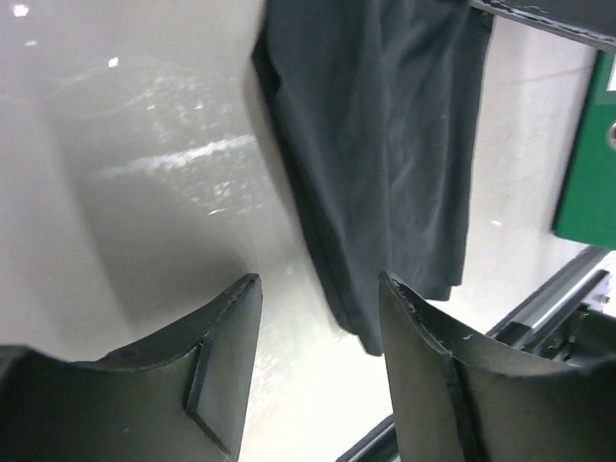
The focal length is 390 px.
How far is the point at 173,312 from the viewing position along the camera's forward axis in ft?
0.44

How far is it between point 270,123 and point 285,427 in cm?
14.0

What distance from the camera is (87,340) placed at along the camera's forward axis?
0.395ft

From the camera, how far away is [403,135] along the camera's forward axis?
18.3cm

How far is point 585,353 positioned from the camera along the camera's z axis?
14.68 inches

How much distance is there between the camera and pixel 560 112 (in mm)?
283

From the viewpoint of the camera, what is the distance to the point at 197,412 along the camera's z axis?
7.4 cm

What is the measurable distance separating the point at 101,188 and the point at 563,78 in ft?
1.01

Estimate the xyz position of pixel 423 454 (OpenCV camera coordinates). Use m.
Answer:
(0.025, 0.048, 0.082)

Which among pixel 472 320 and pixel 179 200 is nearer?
pixel 179 200

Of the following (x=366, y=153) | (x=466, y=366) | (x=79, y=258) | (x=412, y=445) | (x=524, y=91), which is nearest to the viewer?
(x=466, y=366)

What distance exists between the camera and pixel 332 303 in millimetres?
181

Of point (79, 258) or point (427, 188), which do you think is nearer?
point (79, 258)

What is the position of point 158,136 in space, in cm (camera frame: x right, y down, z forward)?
(-4.6, -2.9, 11.8)

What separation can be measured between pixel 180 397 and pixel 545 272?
363 millimetres

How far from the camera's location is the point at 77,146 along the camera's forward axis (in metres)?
0.11

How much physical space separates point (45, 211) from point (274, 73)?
0.274 ft

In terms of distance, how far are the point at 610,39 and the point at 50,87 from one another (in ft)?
0.65

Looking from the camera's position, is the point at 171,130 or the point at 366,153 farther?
the point at 366,153

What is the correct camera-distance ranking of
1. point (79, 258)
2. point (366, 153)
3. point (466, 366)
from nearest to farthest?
1. point (466, 366)
2. point (79, 258)
3. point (366, 153)

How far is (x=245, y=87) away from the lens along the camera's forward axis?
5.17 inches

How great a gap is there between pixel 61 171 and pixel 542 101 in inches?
11.23

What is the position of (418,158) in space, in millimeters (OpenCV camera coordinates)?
(55, -37, 194)
